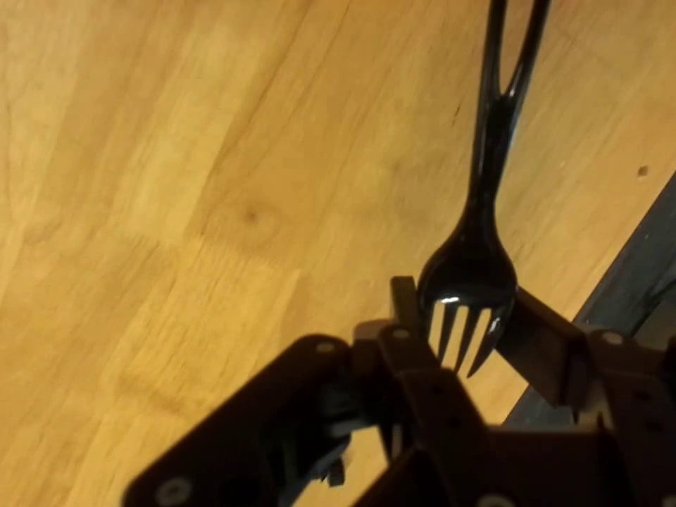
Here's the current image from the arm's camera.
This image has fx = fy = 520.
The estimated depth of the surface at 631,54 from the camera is 322 mm.
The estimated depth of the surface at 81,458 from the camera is 357 mm.
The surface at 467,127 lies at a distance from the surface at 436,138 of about 21 mm.
